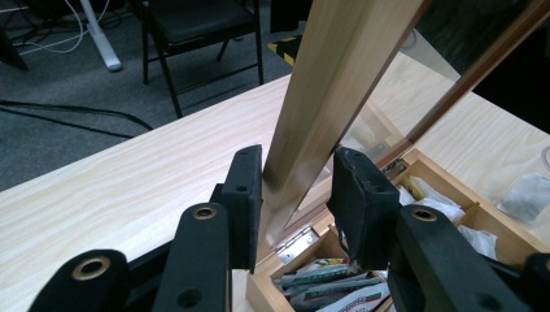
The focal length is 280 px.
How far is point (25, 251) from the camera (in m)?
0.28
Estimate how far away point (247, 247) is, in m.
0.08
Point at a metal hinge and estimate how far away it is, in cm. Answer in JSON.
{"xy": [296, 243], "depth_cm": 23.1}
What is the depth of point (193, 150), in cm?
38.0
